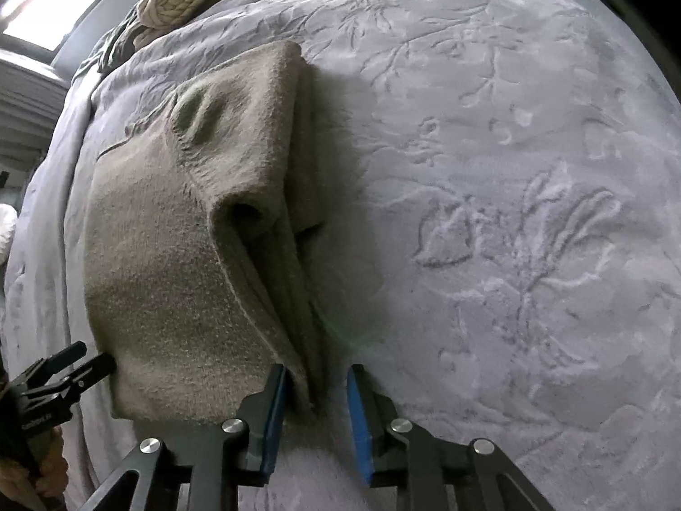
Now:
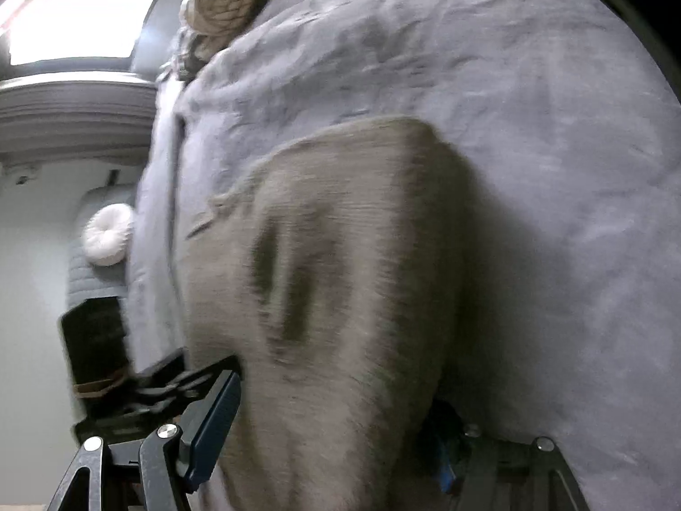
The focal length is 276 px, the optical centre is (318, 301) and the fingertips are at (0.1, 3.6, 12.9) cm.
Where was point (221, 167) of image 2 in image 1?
[139, 113]
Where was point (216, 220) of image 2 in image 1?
[131, 137]
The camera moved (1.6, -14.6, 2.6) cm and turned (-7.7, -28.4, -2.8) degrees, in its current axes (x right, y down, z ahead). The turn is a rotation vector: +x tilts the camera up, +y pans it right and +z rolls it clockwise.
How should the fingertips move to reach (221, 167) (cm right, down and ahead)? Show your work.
Match in image 1: (139, 113)
Lens distortion: too large to triangulate
Estimated depth ≈ 26.0 cm
Right of the camera ≈ -10.5 cm
Down from the camera ≈ -14.6 cm
From the fingertips = (right, down, depth) - fingertips = (-10.5, -14.6, 26.0) - (0.1, 3.6, 12.9) = (-10.6, -18.2, 13.1) cm
Is that point where the fingertips would close? no
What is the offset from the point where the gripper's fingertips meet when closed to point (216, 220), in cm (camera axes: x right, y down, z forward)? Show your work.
Match in image 1: (131, 137)
Lens distortion: too large to triangulate
Estimated depth ≈ 21.1 cm
Right of the camera ≈ -8.5 cm
Down from the camera ≈ -6.7 cm
From the fingertips = (right, down, depth) - fingertips = (-8.5, -6.7, 21.1) - (0.1, 3.6, 12.9) = (-8.6, -10.3, 8.2) cm
Is that point where the fingertips would close? no
